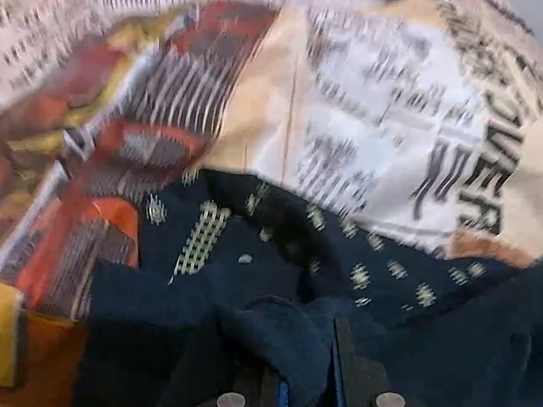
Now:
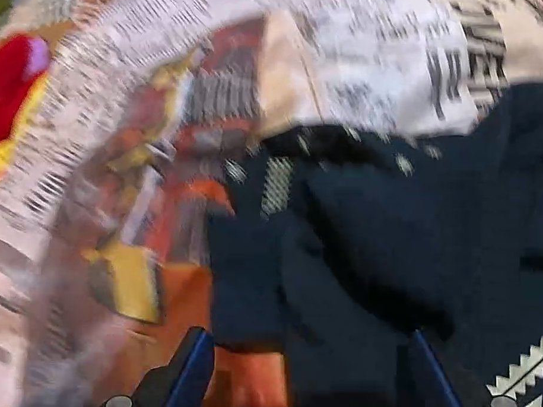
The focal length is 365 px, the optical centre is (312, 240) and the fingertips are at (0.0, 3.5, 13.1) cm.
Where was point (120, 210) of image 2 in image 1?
[0, 219]
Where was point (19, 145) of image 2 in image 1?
out of view
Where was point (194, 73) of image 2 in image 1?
[163, 46]
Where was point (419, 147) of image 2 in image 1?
[383, 256]
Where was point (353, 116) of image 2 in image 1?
[321, 179]
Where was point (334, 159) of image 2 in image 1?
[280, 234]
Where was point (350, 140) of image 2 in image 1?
[310, 225]
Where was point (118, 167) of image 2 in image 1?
[18, 150]
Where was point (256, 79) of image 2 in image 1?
[231, 85]
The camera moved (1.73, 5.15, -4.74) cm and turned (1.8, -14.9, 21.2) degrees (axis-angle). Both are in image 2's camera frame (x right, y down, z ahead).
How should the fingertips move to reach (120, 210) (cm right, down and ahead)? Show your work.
In image 1: (0, 219)
Lens distortion: too large to triangulate
Depth by eye ≈ 17.9 cm
Right of the camera ≈ -10.4 cm
Down from the camera ≈ -1.6 cm
Offset = (right, down, depth) - fingertips = (-10.4, -1.6, 17.9) - (0.0, 3.5, 13.1) = (-10.4, -5.1, 4.8) cm
Between the fingers? no
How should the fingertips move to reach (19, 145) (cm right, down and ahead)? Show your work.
In image 1: out of view, so can't triangulate
Depth by eye ≈ 17.5 cm
Right of the camera ≈ -19.1 cm
Down from the camera ≈ -6.2 cm
Offset = (right, down, depth) - fingertips = (-19.1, -6.2, 17.5) - (0.0, 3.5, 13.1) = (-19.1, -9.7, 4.4) cm
Between the fingers? no
